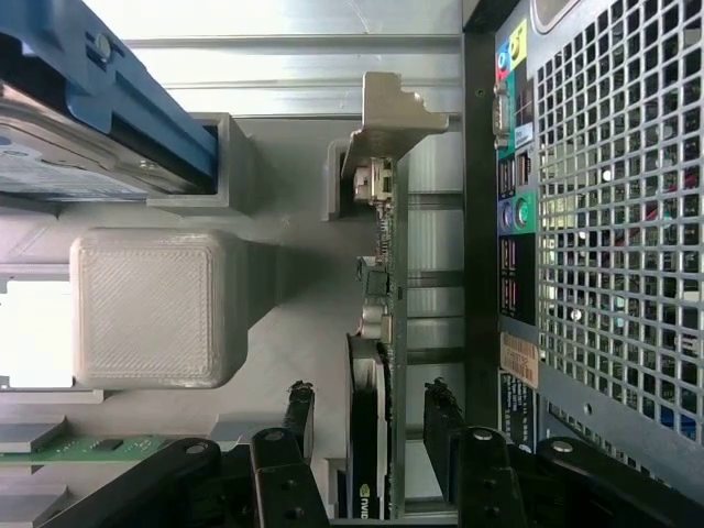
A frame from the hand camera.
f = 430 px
The camera is separated from the grey tray block located at (154, 308) by 0.07 m.
Looking at the midpoint located at (370, 404) and the surface at (431, 141), the camera sits closer to the midpoint located at (370, 404).
The estimated depth of the surface at (342, 217) from the camera is 0.21 m.
Of the surface at (652, 168) and the surface at (563, 348), the more distant from the viewpoint is the surface at (563, 348).
